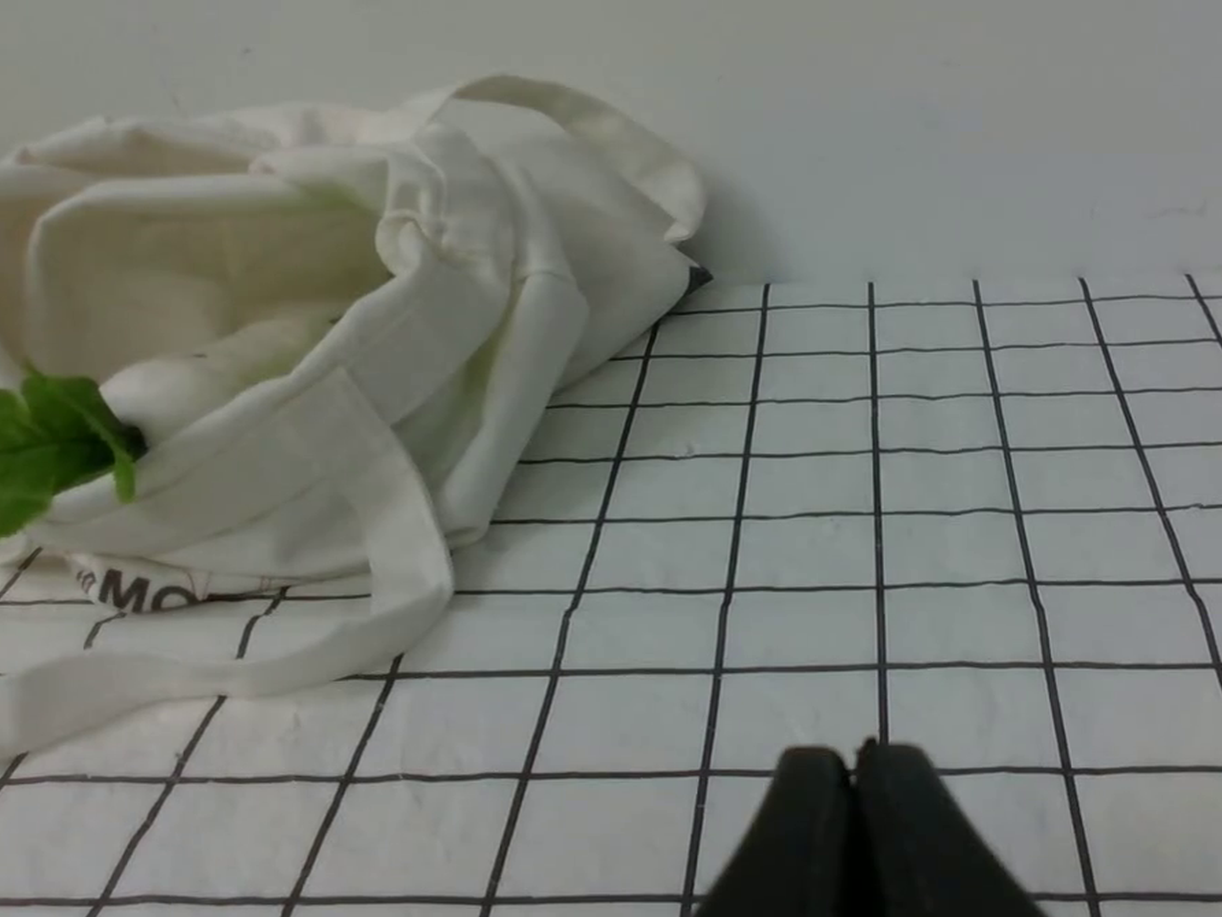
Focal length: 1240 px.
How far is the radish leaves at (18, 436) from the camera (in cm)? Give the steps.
Physical span ≈ 4.1 cm
Opposite edges: (10, 390), (34, 518)
Span in pixels = √((34 - 10)² + (518 - 390)²) = 130 px
Depth = focal length × physical span / span in pixels = 1240 × 4.1 / 130 = 39.1 cm
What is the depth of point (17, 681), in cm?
34.5
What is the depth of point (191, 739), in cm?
34.8
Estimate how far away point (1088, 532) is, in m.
0.424
